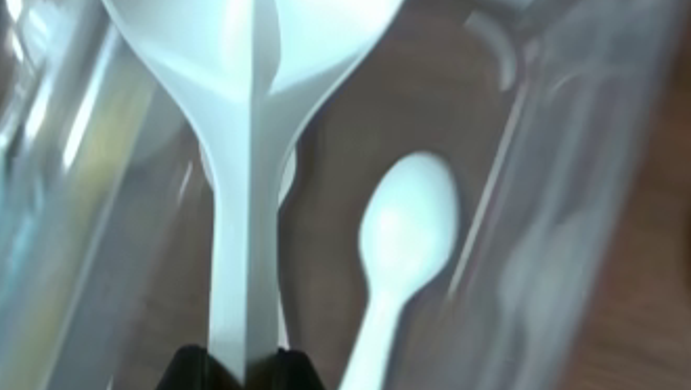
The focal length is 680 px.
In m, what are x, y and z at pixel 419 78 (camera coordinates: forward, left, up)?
(0.270, -0.028, 0.046)

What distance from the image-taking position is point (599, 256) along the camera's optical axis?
0.27m

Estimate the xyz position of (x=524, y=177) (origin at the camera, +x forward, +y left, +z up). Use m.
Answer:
(0.270, -0.066, 0.007)

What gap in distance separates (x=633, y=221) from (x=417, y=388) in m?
0.10

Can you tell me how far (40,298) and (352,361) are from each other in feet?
0.43

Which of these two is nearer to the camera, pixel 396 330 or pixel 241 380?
pixel 241 380

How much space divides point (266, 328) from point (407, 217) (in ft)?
0.56

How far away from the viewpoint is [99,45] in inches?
10.67

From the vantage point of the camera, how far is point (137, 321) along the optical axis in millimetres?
272

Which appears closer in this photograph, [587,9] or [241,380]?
[241,380]

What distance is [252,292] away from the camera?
9.4cm

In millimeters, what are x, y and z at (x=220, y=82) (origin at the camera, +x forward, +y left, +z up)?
(134, 25, 23)

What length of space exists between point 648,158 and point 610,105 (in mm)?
23

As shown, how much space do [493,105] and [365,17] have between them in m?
0.15

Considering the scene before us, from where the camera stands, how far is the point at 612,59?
0.884 ft

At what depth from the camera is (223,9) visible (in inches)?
5.20

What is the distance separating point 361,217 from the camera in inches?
10.66

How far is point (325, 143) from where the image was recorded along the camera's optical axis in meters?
0.27

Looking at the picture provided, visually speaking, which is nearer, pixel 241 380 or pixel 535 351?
pixel 241 380

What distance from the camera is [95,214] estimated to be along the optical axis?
0.893ft

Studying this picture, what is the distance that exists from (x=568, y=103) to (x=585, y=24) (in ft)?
0.10
